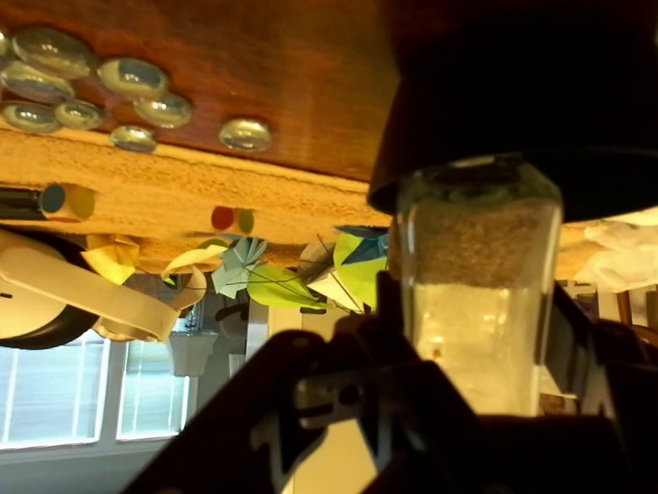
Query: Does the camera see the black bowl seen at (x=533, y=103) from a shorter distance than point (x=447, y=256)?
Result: Yes
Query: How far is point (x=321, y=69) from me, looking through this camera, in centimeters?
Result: It's about 16.2 centimeters away.
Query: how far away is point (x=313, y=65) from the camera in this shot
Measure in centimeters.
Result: Approximately 16.0 centimeters.
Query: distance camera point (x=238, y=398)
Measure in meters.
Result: Point (x=238, y=398) sits about 0.100 meters away.
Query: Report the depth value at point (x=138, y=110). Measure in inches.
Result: Close to 7.6 inches.
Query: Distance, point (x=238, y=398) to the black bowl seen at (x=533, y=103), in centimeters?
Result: Estimated: 9.1 centimeters.
